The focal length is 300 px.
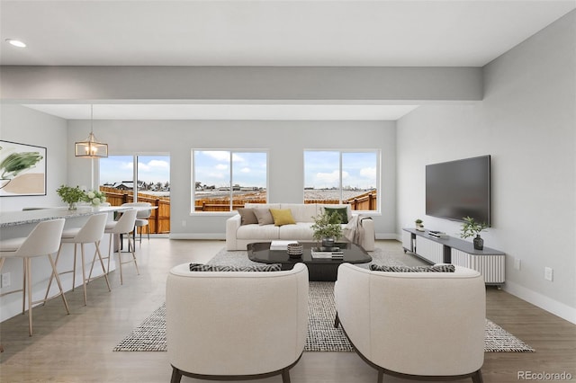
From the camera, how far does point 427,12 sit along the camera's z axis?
2602 mm

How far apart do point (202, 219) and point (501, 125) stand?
19.1 ft

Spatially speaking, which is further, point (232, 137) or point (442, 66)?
point (232, 137)

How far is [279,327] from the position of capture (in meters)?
1.60

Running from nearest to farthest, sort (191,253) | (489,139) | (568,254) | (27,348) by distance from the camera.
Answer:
(27,348) < (568,254) < (489,139) < (191,253)

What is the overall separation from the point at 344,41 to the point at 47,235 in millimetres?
3305

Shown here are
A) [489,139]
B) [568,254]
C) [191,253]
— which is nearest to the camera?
[568,254]

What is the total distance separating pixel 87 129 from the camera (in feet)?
22.6

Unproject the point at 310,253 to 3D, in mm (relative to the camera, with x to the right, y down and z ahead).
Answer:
(298, 799, 3865)

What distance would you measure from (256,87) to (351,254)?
2.41 metres

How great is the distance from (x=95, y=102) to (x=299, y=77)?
105 inches

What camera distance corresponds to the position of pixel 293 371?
193 centimetres

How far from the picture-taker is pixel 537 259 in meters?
2.98

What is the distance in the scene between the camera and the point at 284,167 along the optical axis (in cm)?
690

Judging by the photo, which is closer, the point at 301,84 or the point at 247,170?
the point at 301,84

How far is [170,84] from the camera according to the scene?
378 cm

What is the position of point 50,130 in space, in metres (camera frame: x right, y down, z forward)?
(-5.11, -1.31, 6.42)

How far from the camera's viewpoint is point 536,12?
103 inches

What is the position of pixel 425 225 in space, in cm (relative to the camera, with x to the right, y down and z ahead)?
(248, 61, 538)

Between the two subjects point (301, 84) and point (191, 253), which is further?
point (191, 253)

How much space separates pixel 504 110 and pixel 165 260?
517 centimetres

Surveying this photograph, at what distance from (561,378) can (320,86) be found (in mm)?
3413

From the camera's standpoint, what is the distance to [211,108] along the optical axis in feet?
19.0
